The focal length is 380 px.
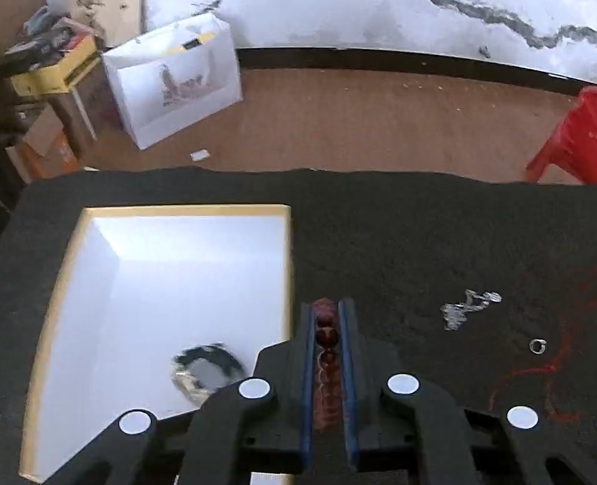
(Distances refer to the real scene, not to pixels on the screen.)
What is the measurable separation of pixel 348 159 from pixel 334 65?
1.899ft

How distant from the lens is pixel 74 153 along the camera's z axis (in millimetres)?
1250

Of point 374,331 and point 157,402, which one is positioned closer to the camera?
point 157,402

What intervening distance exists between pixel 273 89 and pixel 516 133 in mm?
1030

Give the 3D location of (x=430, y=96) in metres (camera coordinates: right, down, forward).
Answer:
(0.553, -0.613, 1.457)

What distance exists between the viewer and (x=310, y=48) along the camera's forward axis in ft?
4.868

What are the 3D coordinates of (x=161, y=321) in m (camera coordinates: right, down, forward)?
(-0.166, 0.097, 0.435)

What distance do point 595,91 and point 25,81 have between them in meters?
1.690

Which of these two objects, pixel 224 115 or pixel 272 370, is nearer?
pixel 272 370

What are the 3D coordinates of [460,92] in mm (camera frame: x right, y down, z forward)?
(708, -654, 1478)

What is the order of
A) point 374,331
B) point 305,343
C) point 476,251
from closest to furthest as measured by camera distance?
point 305,343
point 374,331
point 476,251

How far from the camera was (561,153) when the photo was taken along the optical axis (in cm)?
79.7

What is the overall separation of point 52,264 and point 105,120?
110.2 cm

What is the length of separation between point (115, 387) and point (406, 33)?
5.291 ft

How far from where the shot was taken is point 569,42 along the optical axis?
4.227 feet

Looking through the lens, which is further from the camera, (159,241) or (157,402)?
(159,241)

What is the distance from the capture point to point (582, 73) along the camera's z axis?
1.401 m

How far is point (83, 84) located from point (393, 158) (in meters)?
1.159

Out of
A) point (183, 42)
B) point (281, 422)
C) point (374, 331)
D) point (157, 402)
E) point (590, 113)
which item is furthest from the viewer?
point (183, 42)

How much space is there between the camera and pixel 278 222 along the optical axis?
410mm

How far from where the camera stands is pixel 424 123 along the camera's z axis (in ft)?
4.448

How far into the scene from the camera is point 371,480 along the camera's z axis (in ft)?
1.083

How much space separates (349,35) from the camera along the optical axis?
1.435 metres
